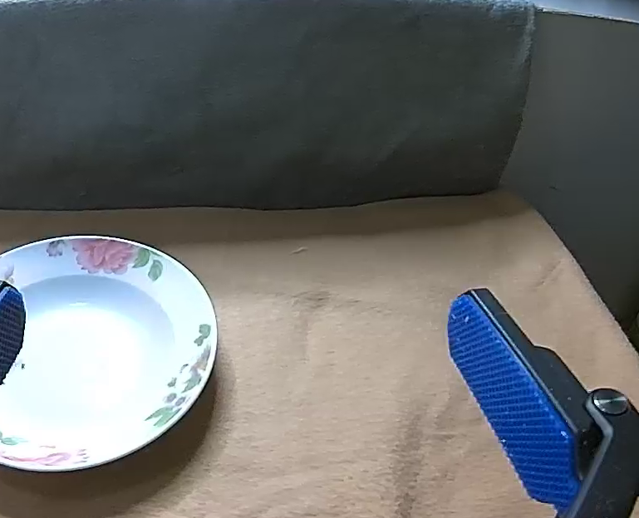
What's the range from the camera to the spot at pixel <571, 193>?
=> 48.0cm
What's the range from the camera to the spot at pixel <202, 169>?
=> 39.1cm
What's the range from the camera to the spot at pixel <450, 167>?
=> 42.2cm
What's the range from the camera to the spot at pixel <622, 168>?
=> 47.5cm
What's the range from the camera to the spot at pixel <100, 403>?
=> 26.2cm
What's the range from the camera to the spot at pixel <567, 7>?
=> 37.1cm
